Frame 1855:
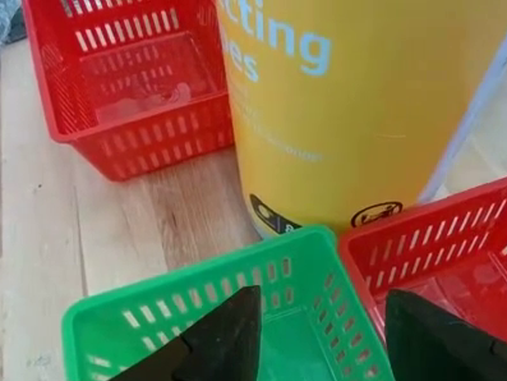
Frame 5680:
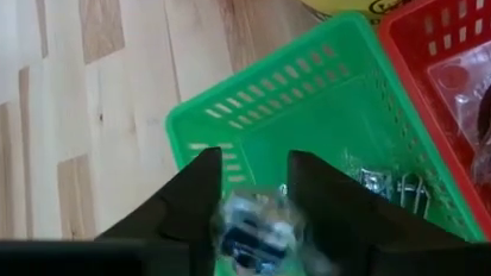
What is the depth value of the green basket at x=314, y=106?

I'd say 22.5 cm.

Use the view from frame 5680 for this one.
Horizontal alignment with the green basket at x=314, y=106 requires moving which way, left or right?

Right!

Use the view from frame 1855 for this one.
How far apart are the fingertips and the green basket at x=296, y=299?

I estimate 10.5 cm.

